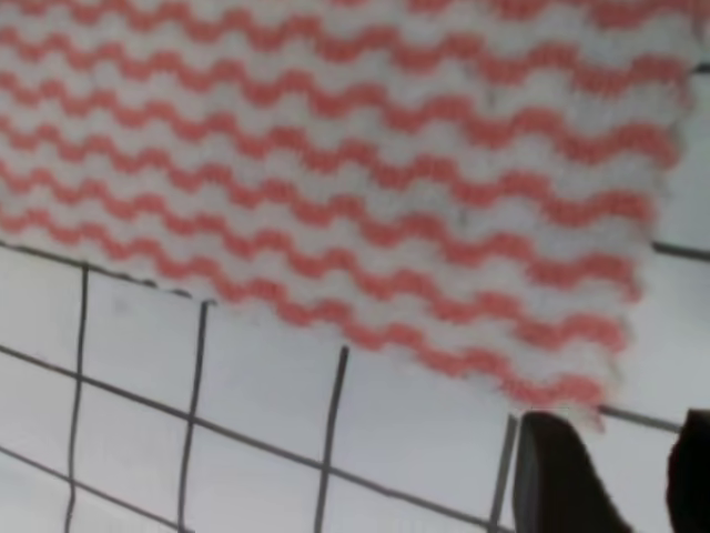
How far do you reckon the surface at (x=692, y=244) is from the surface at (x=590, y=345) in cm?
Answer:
4.0 cm
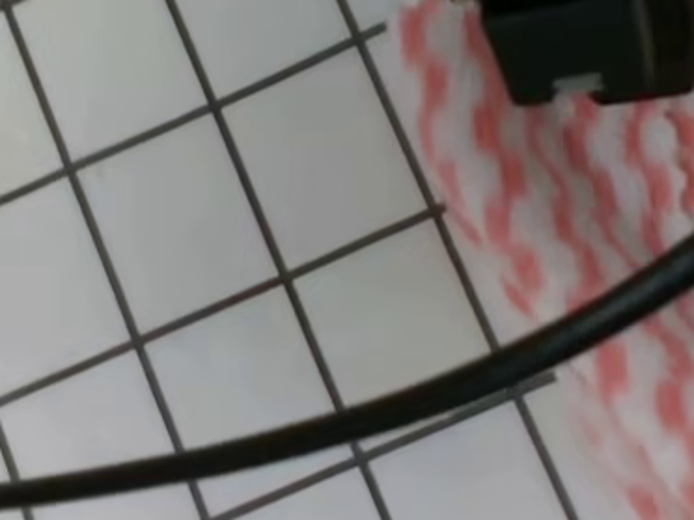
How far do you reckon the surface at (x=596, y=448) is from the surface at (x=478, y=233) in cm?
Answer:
5.9 cm
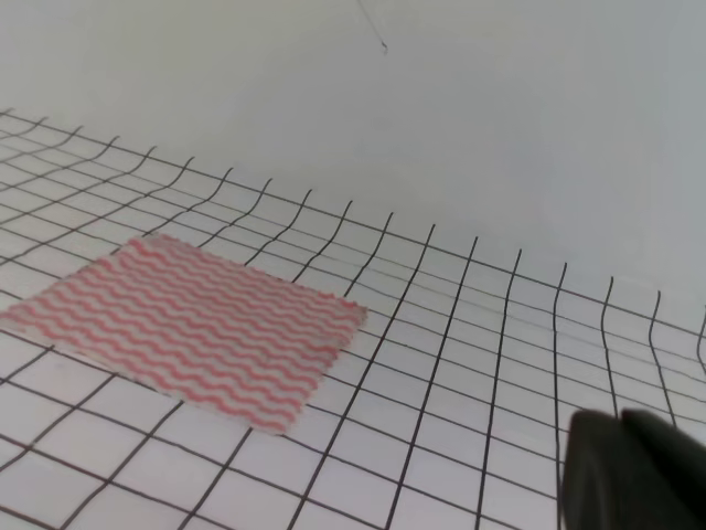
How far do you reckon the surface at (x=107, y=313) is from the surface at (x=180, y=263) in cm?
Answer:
9.4 cm
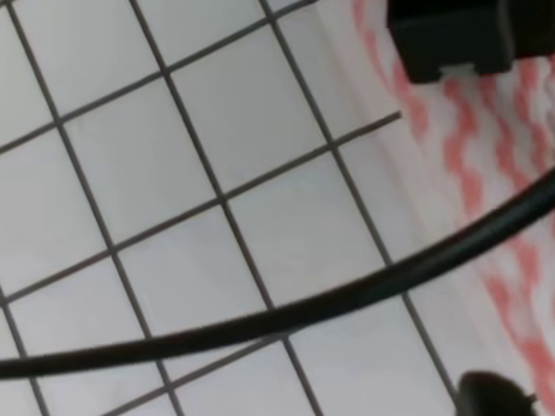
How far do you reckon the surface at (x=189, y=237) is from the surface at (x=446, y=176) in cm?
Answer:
8.7 cm
